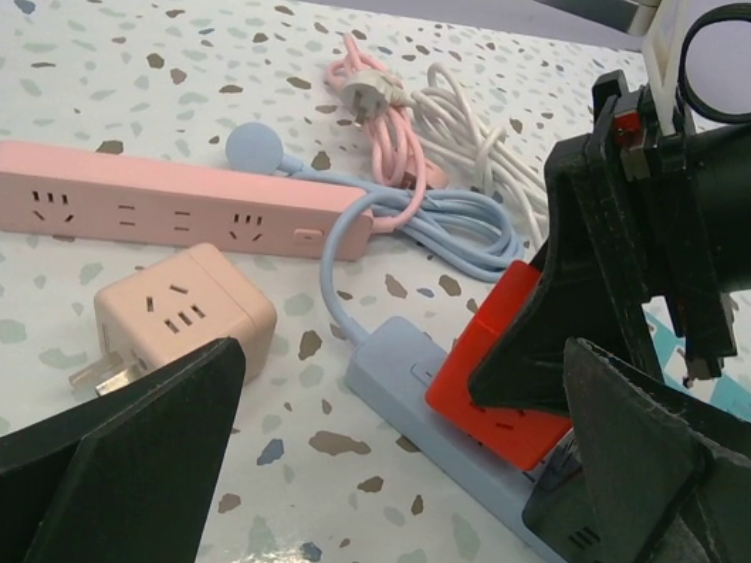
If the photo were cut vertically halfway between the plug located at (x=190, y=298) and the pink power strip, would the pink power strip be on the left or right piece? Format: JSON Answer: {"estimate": "left"}
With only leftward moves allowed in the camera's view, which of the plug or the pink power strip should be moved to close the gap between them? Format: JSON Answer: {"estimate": "the plug"}
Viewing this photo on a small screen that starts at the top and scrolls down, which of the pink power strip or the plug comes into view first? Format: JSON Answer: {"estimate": "the pink power strip"}
